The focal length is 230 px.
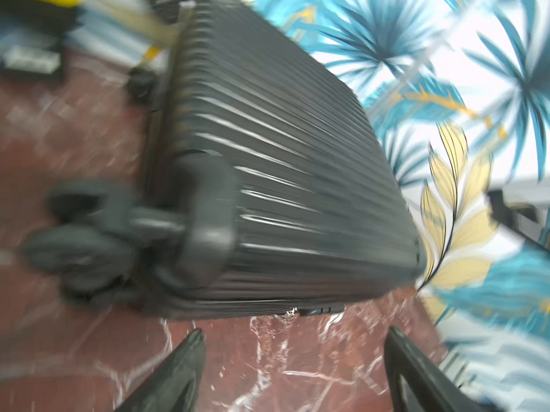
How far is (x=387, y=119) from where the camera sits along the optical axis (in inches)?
31.22

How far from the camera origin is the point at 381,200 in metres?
0.29

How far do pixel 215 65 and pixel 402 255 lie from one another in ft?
0.91

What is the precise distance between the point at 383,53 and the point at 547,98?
402 mm

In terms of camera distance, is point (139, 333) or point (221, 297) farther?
point (139, 333)

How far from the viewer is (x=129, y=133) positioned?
1.313 ft

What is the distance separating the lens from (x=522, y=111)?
0.50 metres

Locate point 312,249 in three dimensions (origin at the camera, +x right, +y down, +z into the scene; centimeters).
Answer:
(3.2, 3.4, 18.8)

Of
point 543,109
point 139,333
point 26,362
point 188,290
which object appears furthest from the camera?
point 543,109

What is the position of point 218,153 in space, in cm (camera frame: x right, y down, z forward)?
(-4.1, -3.6, 17.6)

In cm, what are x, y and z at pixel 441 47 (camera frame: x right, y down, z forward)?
(50.3, -44.7, 65.1)

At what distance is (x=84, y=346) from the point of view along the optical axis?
0.832 ft

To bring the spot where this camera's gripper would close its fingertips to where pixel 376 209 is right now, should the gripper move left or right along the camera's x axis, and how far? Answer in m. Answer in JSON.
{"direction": "right", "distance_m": 0.118}

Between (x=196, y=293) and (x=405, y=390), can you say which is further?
(x=196, y=293)

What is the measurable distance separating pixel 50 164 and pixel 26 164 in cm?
2.0

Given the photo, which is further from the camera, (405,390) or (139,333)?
(139,333)

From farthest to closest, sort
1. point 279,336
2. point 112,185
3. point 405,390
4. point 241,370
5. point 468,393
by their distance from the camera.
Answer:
point 468,393, point 279,336, point 241,370, point 112,185, point 405,390

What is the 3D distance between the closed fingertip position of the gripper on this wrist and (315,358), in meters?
0.34

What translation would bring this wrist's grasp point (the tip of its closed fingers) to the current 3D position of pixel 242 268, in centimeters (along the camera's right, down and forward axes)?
(-3.0, -0.9, 6.9)

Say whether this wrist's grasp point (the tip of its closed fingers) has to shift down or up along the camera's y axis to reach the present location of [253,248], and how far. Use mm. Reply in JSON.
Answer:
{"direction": "up", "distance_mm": 23}

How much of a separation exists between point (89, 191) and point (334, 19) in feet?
2.10

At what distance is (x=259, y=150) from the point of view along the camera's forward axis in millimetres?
200

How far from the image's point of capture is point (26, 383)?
8.83 inches

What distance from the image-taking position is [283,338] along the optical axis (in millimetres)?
366

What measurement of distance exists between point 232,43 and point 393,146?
0.69m

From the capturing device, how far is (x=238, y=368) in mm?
314

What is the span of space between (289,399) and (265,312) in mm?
153
